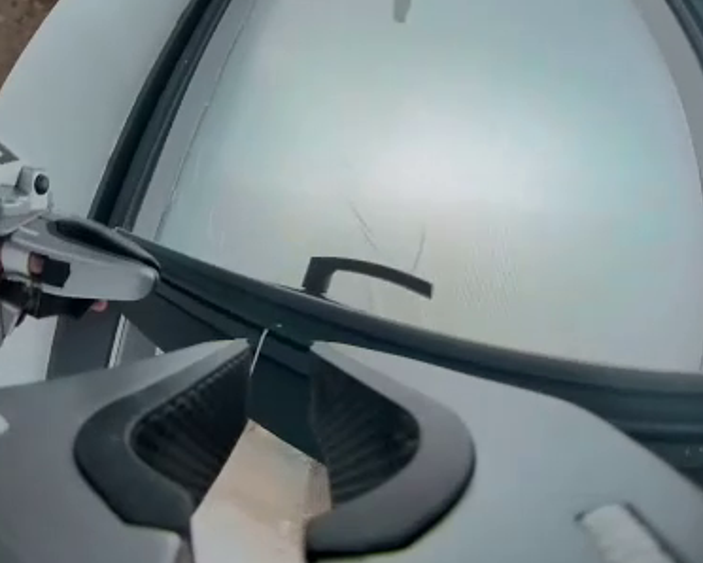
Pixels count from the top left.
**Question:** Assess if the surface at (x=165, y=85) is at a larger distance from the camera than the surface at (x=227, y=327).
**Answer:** Yes.

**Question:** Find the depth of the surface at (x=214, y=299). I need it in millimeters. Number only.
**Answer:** 286

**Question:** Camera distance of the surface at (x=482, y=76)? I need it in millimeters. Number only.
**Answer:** 270

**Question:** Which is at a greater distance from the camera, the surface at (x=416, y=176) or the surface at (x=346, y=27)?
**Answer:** surface at (x=346, y=27)

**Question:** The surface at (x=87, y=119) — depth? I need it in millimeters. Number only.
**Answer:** 314

